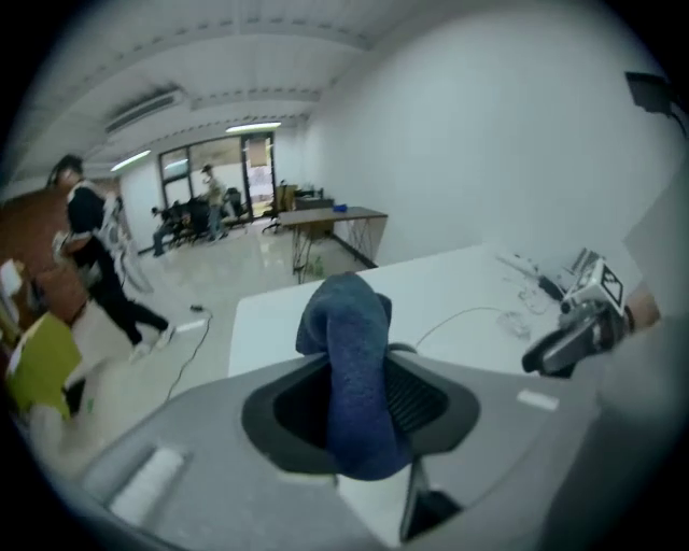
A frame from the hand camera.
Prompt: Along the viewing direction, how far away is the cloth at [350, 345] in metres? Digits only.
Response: 0.07

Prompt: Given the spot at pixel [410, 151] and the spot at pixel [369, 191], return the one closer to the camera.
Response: spot at pixel [410, 151]

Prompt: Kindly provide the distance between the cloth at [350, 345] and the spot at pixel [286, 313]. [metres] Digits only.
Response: 0.33

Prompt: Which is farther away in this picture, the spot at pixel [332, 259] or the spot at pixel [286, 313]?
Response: spot at pixel [332, 259]

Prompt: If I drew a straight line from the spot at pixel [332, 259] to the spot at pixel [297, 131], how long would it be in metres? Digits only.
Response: 3.95

